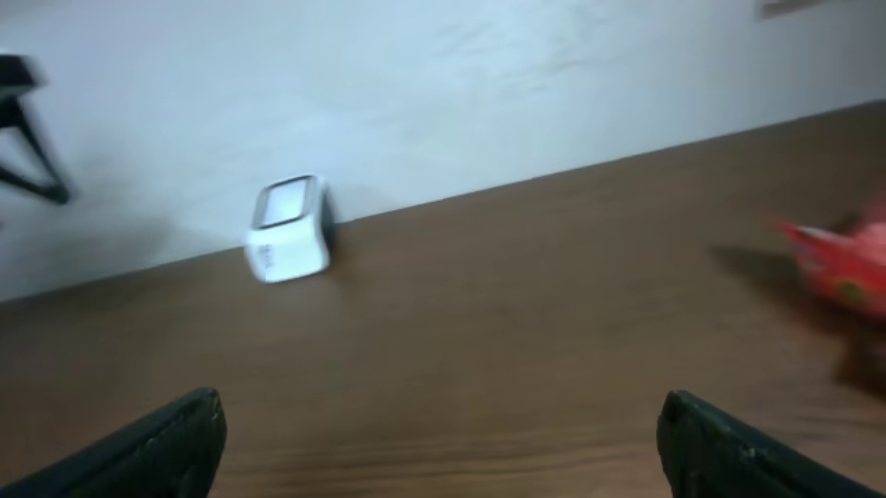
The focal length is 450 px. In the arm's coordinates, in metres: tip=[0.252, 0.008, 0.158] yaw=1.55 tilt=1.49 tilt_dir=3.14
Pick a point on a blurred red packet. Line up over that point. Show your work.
Blurred red packet: at (838, 270)
Where the gripper would land: below the picture
Gap right in the picture ≈ 0.219 m
Gap up in the picture ≈ 0.168 m
Picture right, in the arm's axes = (cos(yaw), sin(yaw)) = (cos(1.55), sin(1.55)) = (0.021, 1.000)
Picture up, in the arm's axes = (-sin(yaw), cos(yaw)) = (-1.000, 0.021)
Move = gap right × picture right + gap up × picture up = 0.219 × (0.021, 1.000) + 0.168 × (-1.000, 0.021) = (-0.163, 0.223) m
Goal = tip + move = (0.252, 0.008) + (-0.163, 0.223) = (0.089, 0.231) m
Distance to move = √((-0.163)² + 0.223²) = 0.276 m
Lined up before moving (within 0.02 m)? 0.276 ≥ 0.02, so no
